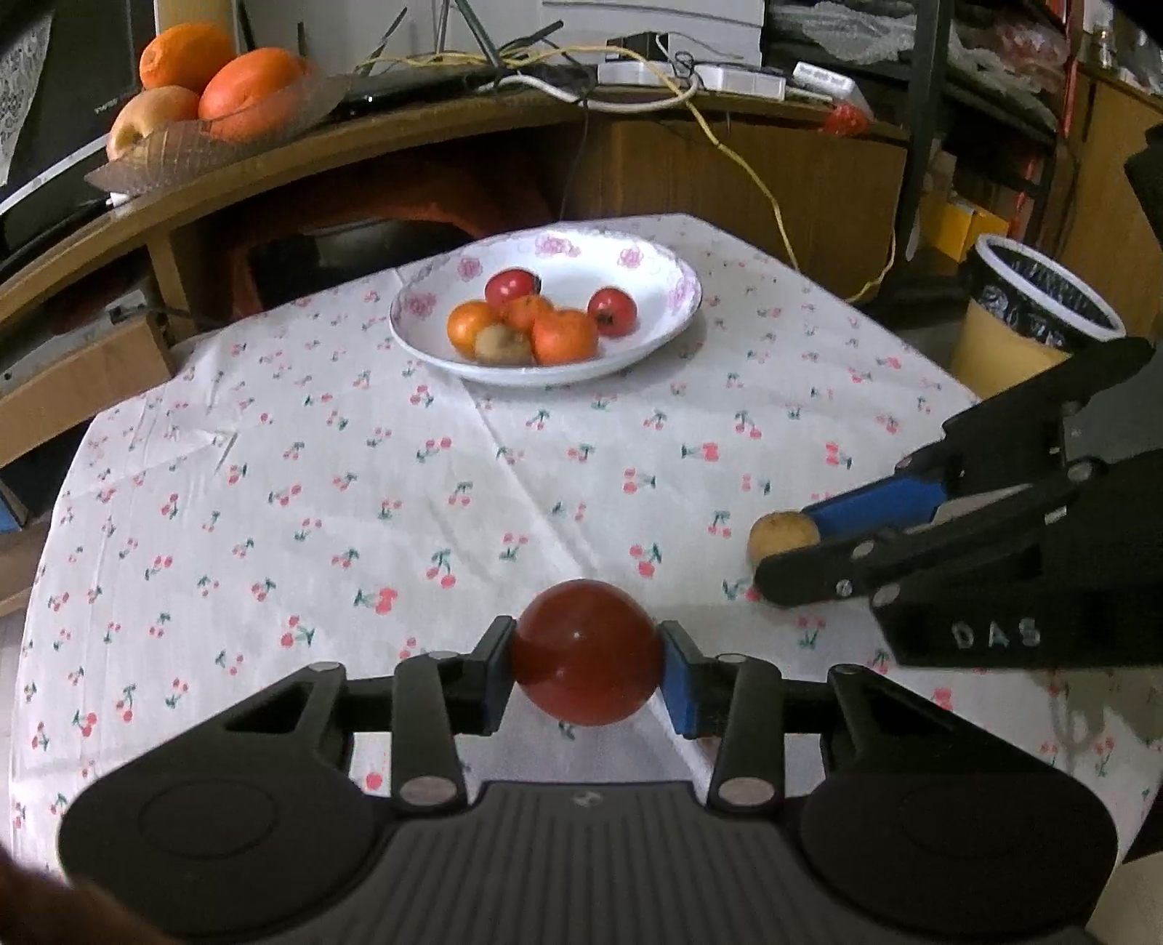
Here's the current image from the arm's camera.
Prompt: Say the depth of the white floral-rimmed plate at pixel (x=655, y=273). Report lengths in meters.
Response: Around 0.330 m

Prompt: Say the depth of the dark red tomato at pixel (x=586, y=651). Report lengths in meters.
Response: Around 0.127 m

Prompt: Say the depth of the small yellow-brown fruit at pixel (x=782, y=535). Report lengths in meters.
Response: Around 0.172 m

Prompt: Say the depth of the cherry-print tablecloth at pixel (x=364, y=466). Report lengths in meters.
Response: Around 0.252 m

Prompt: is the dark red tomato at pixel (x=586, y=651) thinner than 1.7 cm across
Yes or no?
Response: No

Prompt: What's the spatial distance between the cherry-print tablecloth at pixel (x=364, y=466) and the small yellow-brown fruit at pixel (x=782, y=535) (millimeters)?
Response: Around 194 mm

